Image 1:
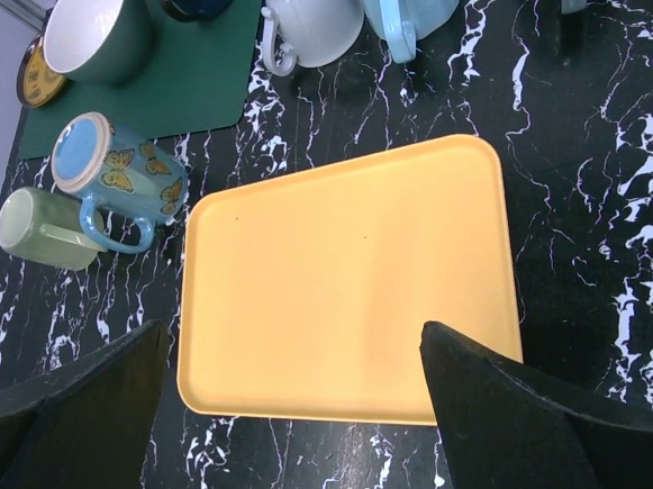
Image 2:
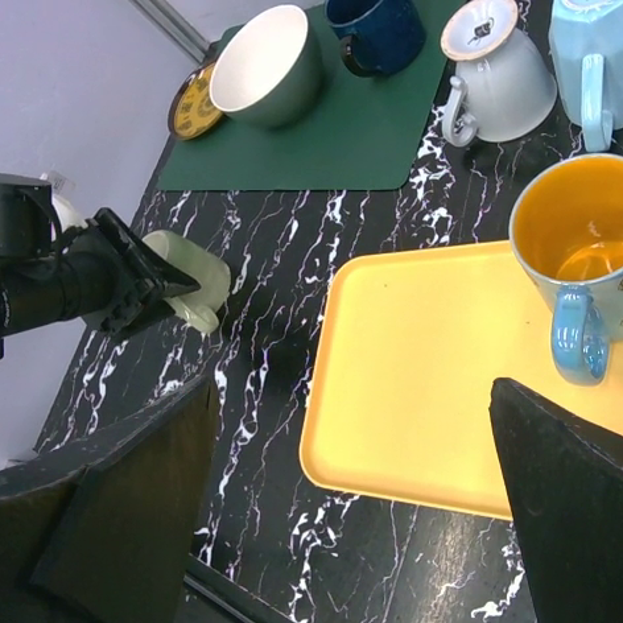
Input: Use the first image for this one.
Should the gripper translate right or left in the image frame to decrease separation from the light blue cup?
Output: left
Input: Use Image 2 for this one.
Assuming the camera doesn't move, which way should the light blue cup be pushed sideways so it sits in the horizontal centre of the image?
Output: left
